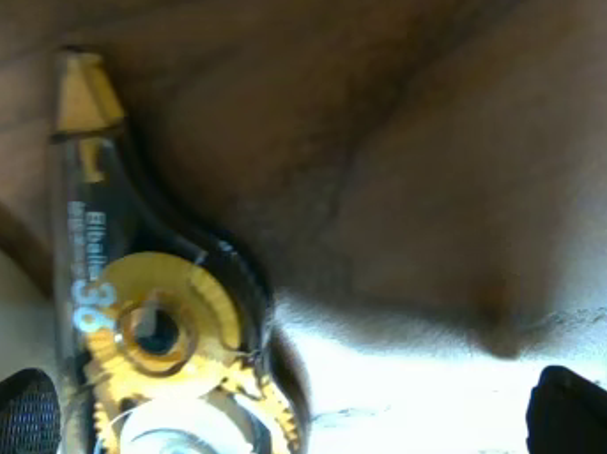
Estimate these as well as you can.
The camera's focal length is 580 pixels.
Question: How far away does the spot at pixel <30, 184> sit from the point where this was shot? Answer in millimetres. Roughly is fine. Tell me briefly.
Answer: Approximately 110 mm.

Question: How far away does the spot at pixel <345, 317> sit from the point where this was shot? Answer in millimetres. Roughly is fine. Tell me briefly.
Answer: 111 mm, roughly.

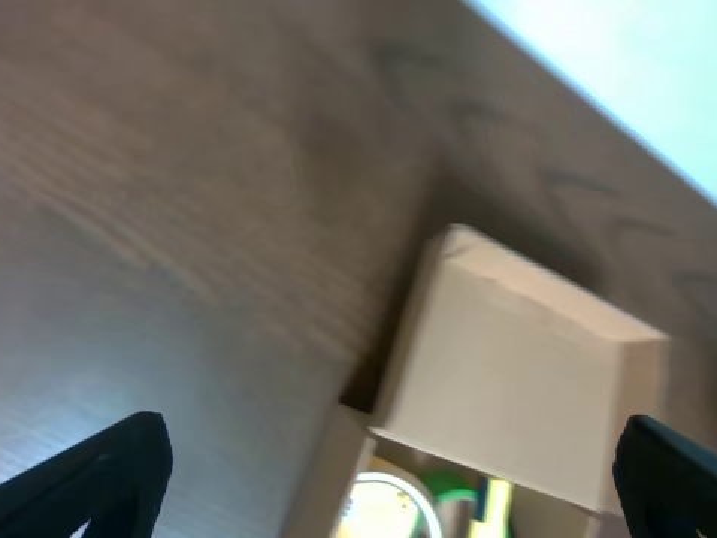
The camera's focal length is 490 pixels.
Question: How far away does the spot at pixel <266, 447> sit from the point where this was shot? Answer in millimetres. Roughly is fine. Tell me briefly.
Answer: Approximately 380 mm.

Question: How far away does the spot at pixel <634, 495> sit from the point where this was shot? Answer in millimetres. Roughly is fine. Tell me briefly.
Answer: 88 mm, roughly.

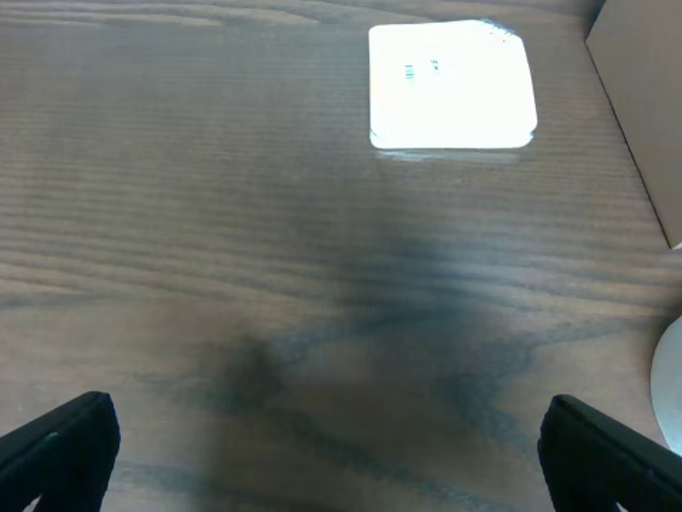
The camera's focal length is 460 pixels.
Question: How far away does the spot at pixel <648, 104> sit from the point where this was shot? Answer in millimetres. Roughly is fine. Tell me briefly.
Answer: Approximately 213 mm.

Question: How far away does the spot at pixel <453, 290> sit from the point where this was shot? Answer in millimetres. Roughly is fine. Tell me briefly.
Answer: 201 mm, roughly.

